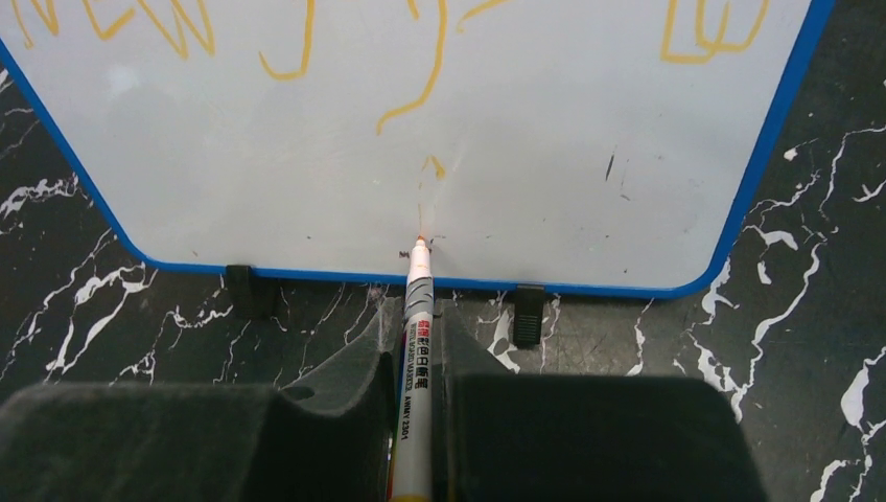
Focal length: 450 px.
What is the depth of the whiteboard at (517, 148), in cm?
18.9
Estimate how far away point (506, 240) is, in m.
0.206
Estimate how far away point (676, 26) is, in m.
0.140
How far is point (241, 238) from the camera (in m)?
0.232
